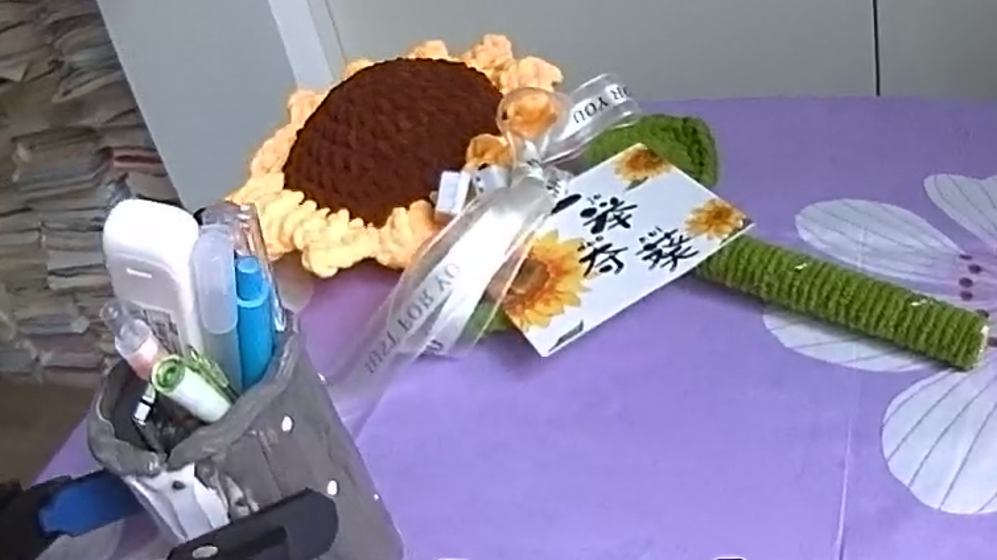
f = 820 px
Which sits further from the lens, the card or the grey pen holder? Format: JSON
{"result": "card"}
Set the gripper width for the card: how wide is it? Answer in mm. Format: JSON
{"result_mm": 106}
